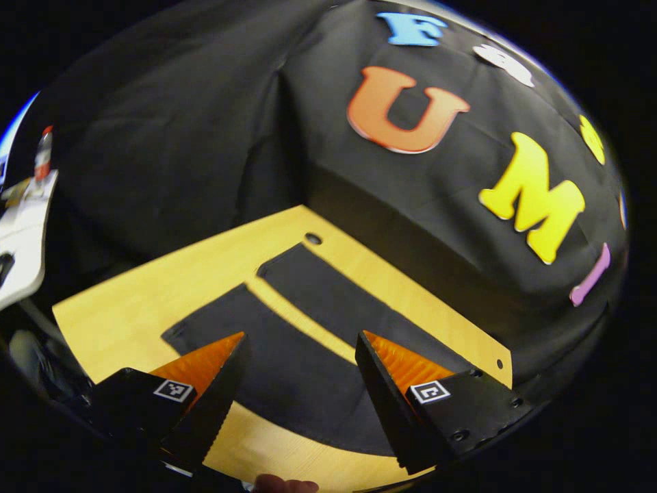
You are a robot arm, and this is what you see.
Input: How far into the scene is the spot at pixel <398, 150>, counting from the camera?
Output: I'd say 53.5 cm.
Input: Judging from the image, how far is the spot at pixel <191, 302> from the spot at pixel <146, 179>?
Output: Approximately 52.0 cm.
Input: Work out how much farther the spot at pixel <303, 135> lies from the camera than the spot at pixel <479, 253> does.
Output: Just about 9.3 cm.
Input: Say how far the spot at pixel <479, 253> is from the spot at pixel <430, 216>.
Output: Roughly 20.0 cm.
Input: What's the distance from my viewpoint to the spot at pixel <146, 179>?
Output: Roughly 47.3 cm.
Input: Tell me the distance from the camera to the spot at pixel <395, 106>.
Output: About 49.1 cm from the camera.
